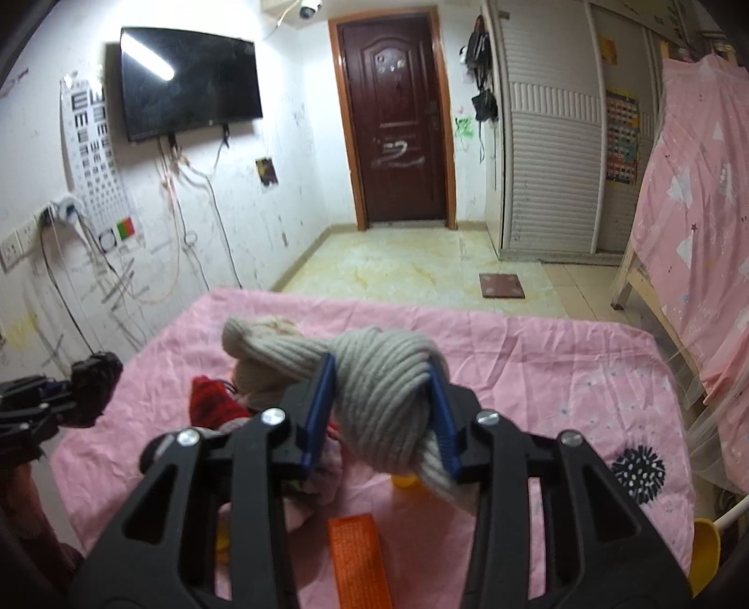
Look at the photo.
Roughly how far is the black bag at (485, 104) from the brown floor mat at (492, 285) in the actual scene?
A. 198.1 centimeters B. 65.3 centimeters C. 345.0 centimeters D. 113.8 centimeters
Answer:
D
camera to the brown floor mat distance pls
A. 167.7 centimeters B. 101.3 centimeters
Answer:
A
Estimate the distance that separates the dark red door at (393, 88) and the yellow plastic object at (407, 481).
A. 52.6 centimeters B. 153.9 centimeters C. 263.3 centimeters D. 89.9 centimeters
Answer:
C
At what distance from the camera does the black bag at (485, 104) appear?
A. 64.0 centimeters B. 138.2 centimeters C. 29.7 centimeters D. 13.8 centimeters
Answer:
B
